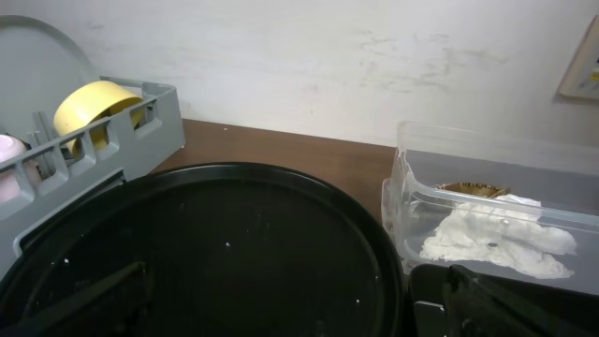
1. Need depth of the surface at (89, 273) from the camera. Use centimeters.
29.0 centimetres
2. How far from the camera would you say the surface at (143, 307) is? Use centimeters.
9.0 centimetres
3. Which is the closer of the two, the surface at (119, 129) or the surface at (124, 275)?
the surface at (124, 275)
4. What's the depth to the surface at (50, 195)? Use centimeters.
30.7 centimetres
